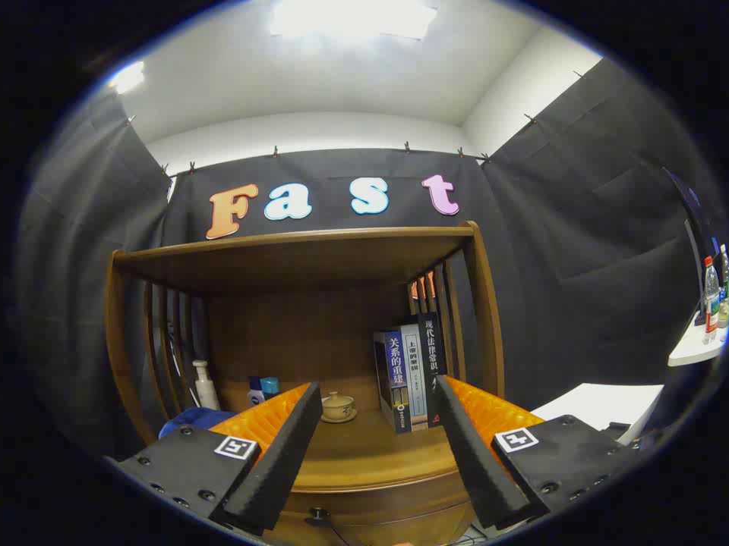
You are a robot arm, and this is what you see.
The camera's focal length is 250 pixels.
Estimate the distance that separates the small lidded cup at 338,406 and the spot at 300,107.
229.3cm
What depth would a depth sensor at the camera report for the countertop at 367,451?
32.0cm
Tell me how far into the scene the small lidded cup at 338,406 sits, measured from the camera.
45.7cm
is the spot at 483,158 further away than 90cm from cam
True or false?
True
